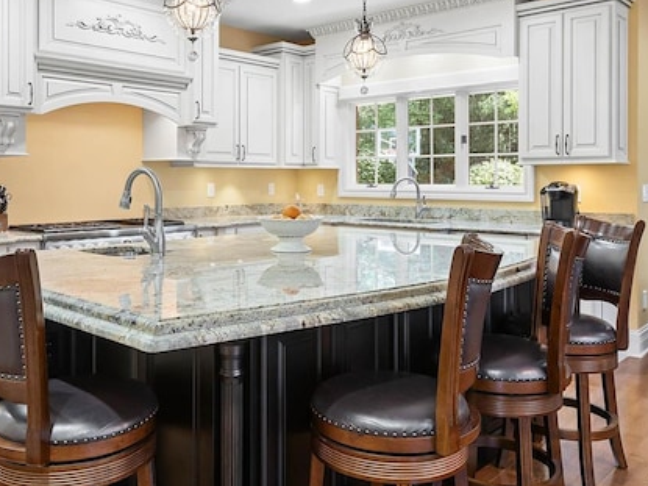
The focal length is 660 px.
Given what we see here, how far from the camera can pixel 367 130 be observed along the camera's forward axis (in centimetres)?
650

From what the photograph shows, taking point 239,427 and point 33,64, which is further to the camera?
point 33,64

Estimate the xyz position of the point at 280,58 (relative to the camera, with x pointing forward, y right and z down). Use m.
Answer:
(6.14, -0.42, -1.75)

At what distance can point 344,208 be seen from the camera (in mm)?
6562

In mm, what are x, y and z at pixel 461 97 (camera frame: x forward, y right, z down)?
(5808, 1184, -1267)

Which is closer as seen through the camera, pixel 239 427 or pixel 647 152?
pixel 239 427

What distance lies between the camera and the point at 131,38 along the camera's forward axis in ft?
15.1

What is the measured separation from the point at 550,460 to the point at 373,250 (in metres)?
1.02

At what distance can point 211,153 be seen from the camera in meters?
5.58

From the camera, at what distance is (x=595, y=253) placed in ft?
9.81

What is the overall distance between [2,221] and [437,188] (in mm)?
3639

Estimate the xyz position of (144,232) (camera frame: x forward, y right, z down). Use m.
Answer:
(2.59, -0.73, -0.04)

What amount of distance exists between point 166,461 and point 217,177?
4.41 m

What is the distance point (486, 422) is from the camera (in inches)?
118

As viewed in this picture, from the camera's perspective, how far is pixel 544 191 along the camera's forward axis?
16.1 ft

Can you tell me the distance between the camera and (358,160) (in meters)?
6.60

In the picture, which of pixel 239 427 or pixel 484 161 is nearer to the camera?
pixel 239 427

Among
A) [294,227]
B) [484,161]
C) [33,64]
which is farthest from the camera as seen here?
[484,161]

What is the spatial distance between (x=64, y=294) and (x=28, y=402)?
0.32 meters

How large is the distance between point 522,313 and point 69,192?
11.0ft

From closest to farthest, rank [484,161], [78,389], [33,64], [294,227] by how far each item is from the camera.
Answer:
[78,389]
[294,227]
[33,64]
[484,161]

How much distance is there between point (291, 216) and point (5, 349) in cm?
148

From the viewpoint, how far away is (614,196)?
196 inches
